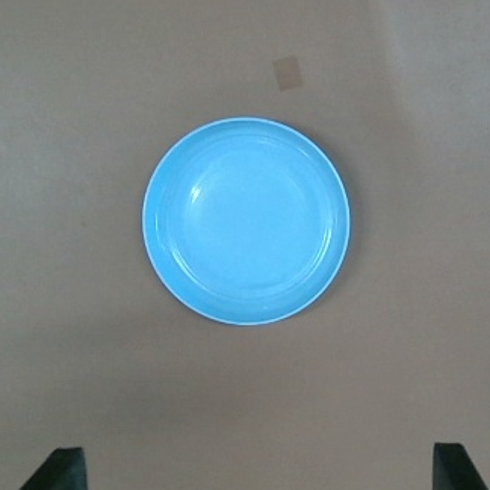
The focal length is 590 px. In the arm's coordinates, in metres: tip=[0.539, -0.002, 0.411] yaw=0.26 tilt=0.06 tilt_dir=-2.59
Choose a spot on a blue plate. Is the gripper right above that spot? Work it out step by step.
Blue plate: at (245, 201)
Where the gripper would land: (314, 254)
Offset right in the picture ≈ -0.066 m
Offset up in the picture ≈ 0.053 m
Picture right, in the arm's axes = (cos(yaw), sin(yaw)) = (cos(0.26), sin(0.26)) = (0.966, 0.257)
Picture up, in the arm's axes = (-sin(yaw), cos(yaw)) = (-0.257, 0.966)
Move = offset right × picture right + offset up × picture up = -0.066 × (0.966, 0.257) + 0.053 × (-0.257, 0.966) = (-0.077, 0.034) m
Target = tip + move = (0.539, -0.002) + (-0.077, 0.034) = (0.462, 0.032) m
Length of the move = √((-0.077)² + 0.034²) = 0.084 m
Lined up (within 0.02 m)? 0.084 ≥ 0.02, so no
